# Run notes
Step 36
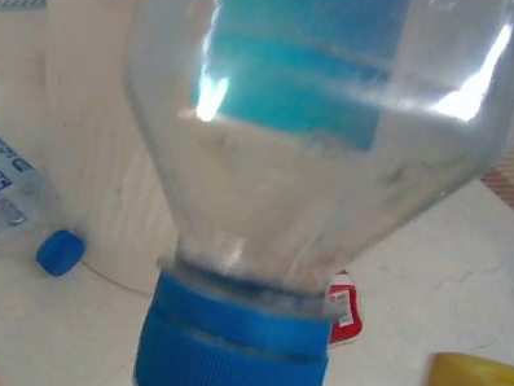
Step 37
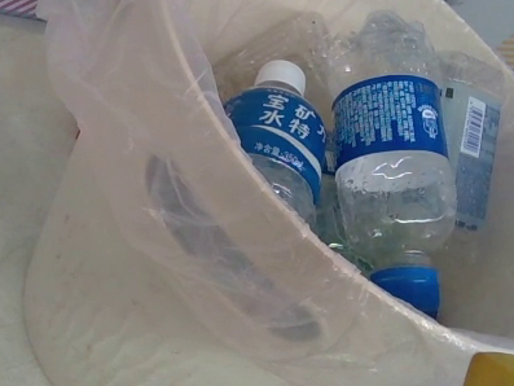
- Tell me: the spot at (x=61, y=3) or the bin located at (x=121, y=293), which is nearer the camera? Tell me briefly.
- Closer: the spot at (x=61, y=3)
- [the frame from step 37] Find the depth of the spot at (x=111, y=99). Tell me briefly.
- 0.177 m.
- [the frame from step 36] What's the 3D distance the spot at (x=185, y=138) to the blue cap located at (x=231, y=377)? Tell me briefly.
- 0.036 m or so.
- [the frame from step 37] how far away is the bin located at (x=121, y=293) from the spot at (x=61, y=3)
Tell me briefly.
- Straight line: 0.130 m.
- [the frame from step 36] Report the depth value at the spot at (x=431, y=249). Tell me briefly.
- It's about 0.564 m away.
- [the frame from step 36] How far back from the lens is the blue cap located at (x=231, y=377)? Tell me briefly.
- Roughly 0.076 m from the viewpoint.
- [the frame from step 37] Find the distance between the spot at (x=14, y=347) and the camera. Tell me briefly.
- Around 0.360 m.
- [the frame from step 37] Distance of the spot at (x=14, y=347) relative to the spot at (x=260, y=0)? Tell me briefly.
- Best guess: 0.304 m.
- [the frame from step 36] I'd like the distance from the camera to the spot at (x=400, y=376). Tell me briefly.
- Approximately 0.435 m.
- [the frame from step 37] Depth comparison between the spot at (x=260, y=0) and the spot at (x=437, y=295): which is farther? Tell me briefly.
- The spot at (x=260, y=0) lies farther out.
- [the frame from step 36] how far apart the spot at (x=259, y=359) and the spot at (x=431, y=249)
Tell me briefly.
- About 0.524 m.
